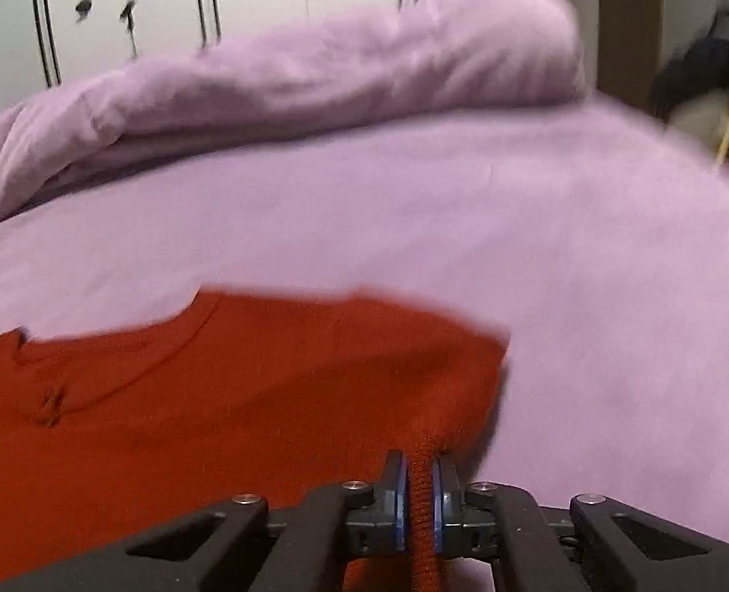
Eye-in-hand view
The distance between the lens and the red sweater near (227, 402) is 0.191 m.
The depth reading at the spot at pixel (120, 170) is 0.691 m.
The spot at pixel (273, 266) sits 0.328 m from the camera.
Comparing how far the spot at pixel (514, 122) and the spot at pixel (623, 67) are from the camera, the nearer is the spot at pixel (514, 122).
